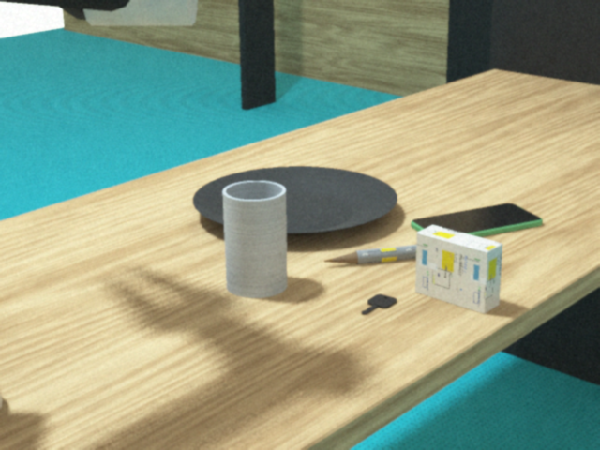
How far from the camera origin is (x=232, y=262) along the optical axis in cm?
111.2

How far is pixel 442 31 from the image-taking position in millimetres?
4324

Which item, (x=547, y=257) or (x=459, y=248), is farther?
(x=547, y=257)

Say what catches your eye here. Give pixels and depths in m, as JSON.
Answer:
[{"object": "phone", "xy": [482, 220], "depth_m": 1.303}, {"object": "marker", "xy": [377, 255], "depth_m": 1.194}]

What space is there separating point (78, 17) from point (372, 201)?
1.583 feet

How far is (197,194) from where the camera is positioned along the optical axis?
4.467 feet

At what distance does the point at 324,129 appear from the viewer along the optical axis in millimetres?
1735

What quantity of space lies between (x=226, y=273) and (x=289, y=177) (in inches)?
13.58

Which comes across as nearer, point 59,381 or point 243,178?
point 59,381

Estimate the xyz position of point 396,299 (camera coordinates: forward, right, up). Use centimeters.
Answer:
(110.1, 10.0, -7.7)

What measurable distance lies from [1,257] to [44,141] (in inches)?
110.95

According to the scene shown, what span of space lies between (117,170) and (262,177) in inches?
88.28

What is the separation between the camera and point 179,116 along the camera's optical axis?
427.5cm

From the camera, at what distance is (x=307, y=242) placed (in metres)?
1.265

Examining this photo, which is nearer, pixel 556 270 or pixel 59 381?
pixel 59 381

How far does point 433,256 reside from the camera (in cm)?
109.5

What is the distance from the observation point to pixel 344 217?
1330 mm

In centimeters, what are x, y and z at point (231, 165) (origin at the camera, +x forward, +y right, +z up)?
(155.7, -10.1, 8.7)
